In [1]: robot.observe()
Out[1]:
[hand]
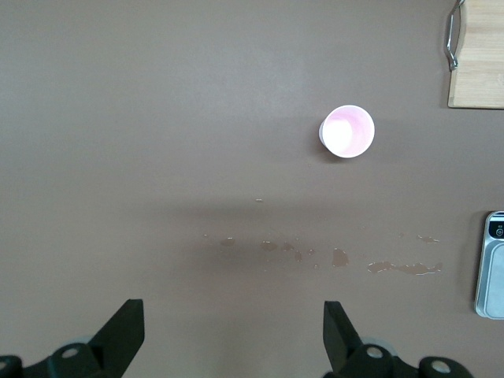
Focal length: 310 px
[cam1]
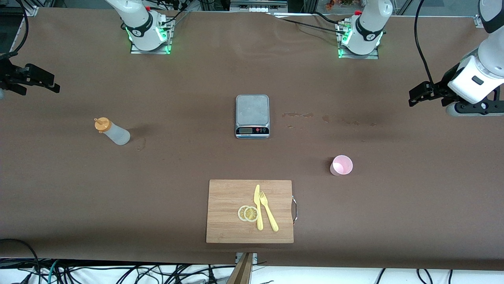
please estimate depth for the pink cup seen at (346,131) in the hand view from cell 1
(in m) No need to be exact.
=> 0.51 m.
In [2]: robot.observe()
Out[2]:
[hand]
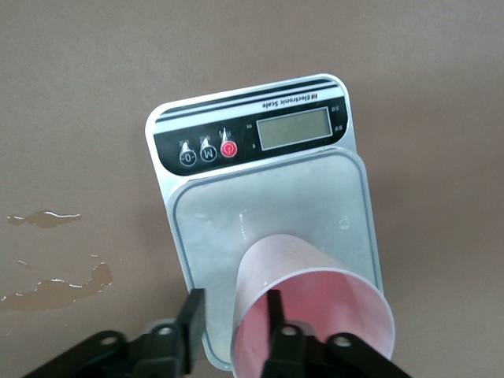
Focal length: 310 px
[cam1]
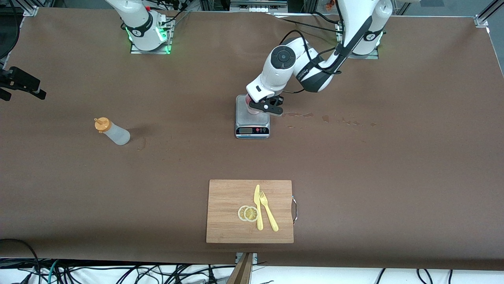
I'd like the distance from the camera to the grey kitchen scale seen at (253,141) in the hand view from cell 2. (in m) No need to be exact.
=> 0.22 m.
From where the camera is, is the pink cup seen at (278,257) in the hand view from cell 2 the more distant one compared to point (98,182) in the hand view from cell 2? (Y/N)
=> N.
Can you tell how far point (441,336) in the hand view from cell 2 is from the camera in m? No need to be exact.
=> 0.30 m.
